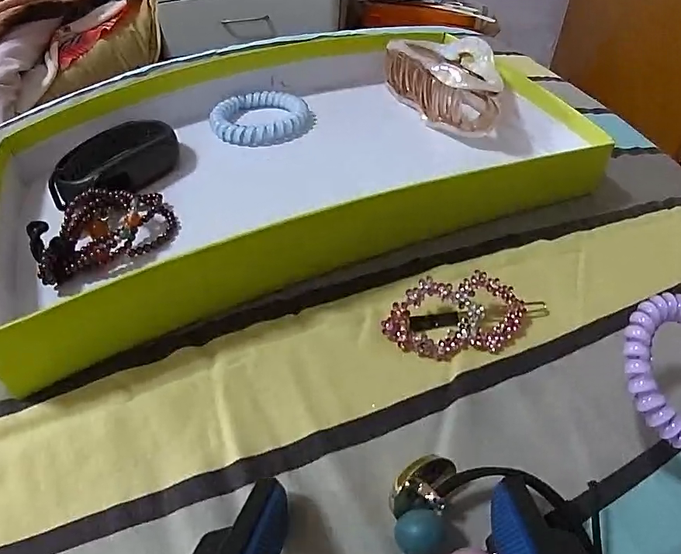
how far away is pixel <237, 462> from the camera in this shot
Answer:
Around 4.9 in.
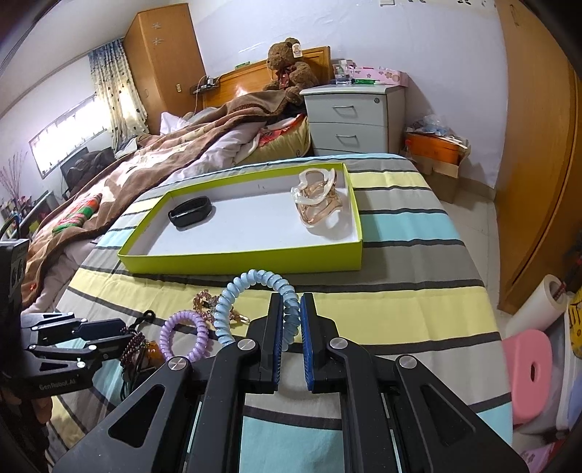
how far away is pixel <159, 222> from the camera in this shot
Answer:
Around 11.8 in.
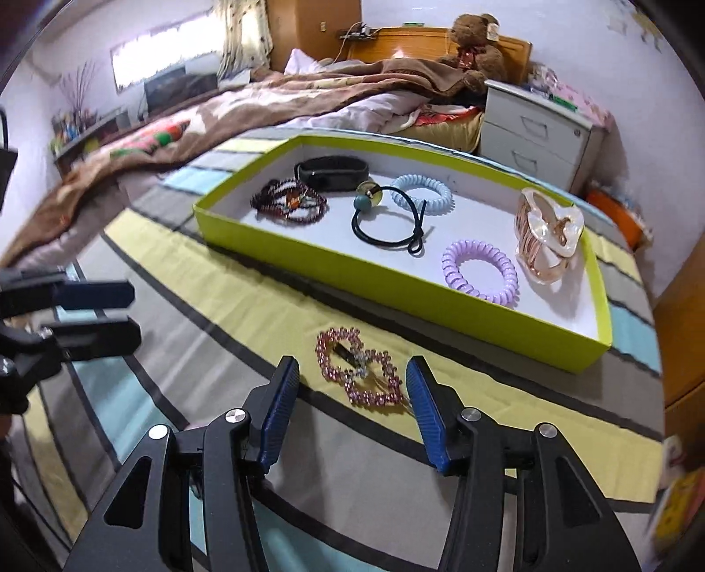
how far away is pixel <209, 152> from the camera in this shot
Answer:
Around 13.1 in.
